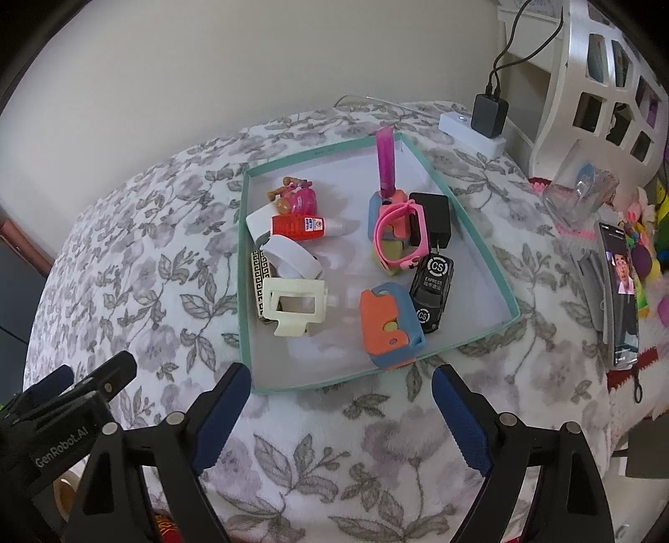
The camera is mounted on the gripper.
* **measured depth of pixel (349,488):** 16.3 centimetres
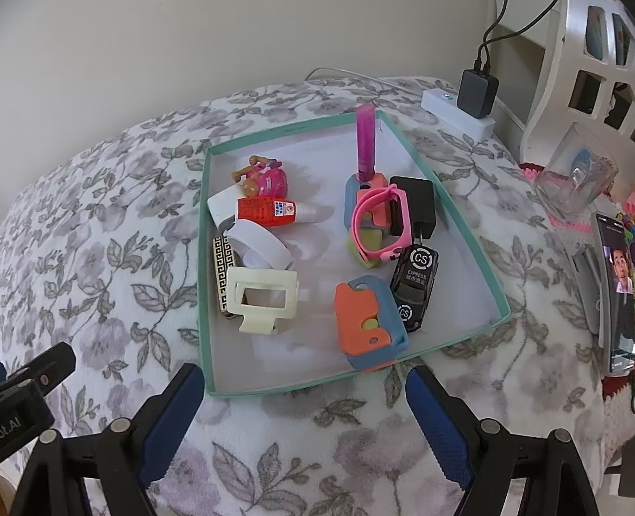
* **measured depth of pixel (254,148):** 34.6 centimetres
